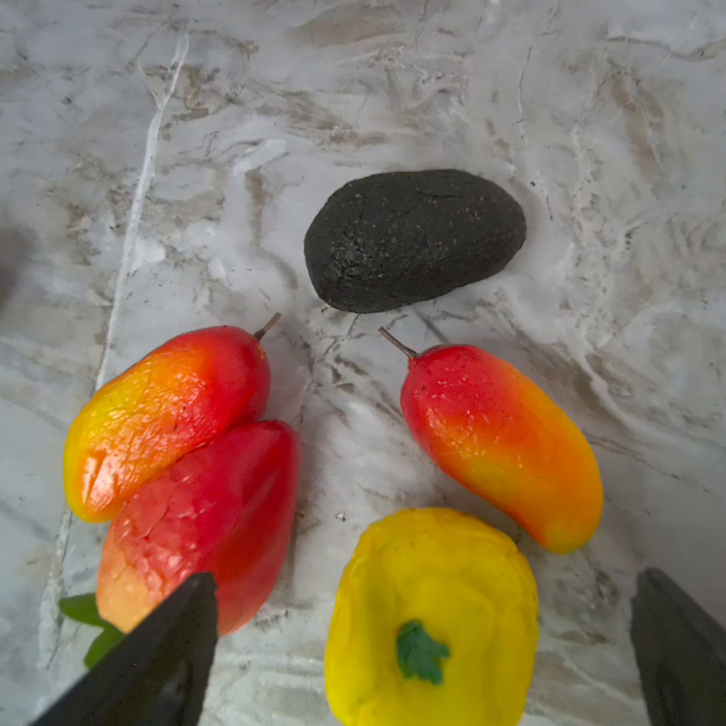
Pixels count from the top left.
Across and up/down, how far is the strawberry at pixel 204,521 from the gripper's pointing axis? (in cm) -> Left 7 cm, down 3 cm.
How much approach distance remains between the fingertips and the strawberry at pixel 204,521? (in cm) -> Around 5 cm.
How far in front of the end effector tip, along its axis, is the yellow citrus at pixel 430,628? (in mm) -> Around 17 mm.
